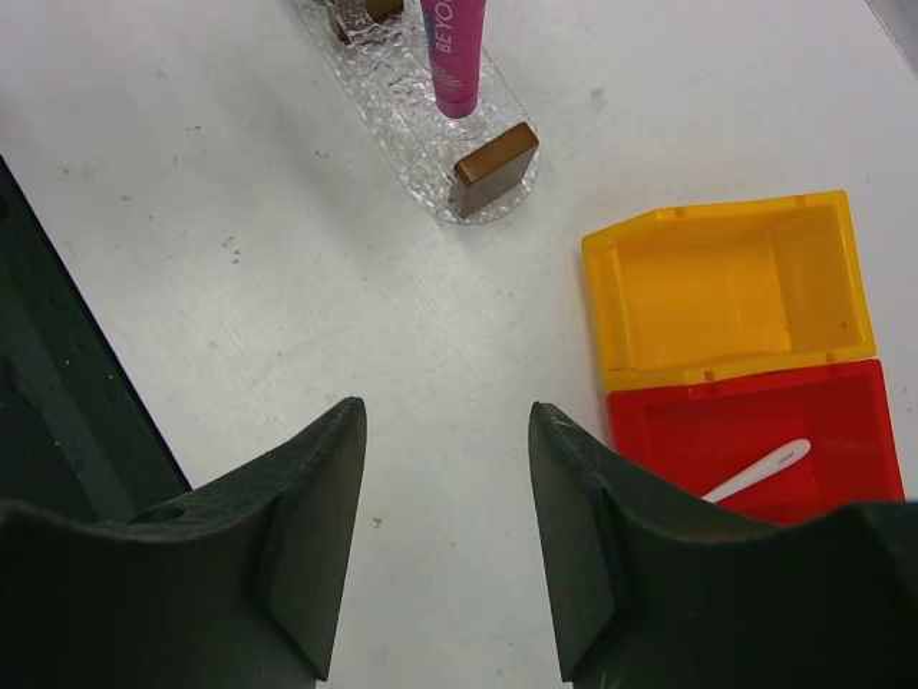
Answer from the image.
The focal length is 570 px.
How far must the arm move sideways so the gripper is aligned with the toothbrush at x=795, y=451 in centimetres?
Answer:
Roughly 27 centimetres right.
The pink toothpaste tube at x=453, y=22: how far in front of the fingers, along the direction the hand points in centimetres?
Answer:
23 centimetres ahead.
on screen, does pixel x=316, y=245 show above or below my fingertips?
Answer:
In the picture, pixel x=316, y=245 is above the fingertips.
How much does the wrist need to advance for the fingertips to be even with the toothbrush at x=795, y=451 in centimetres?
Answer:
The toothbrush at x=795, y=451: 14 centimetres.
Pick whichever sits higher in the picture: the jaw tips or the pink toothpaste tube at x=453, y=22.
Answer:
In the picture, the pink toothpaste tube at x=453, y=22 appears higher than the jaw tips.
